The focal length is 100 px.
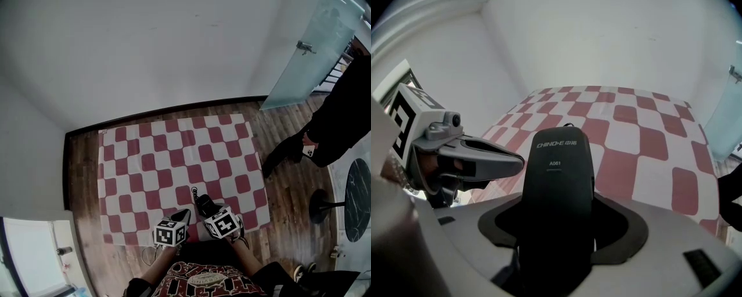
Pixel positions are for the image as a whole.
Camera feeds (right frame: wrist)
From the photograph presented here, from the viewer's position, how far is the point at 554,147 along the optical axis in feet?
0.31

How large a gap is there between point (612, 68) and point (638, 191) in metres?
0.95

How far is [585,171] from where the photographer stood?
0.08 meters

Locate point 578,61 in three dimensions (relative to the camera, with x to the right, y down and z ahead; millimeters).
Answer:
(197, -792, 679)

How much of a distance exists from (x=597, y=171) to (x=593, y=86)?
0.40 m

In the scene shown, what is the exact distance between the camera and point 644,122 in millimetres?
186

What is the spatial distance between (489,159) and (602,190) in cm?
16.3

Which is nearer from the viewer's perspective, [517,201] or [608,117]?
[517,201]

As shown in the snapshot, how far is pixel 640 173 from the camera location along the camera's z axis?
0.433 ft

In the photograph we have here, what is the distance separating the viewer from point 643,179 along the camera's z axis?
124 millimetres

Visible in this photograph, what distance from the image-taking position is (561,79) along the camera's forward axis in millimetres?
913

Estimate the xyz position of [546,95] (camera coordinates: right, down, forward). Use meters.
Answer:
(-0.055, -0.264, 0.448)

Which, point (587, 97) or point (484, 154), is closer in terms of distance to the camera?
point (484, 154)

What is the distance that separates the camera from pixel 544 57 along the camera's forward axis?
77.0 cm

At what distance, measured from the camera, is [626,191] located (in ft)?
0.41

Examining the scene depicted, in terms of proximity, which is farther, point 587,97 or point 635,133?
point 587,97

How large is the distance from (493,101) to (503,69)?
47.4cm
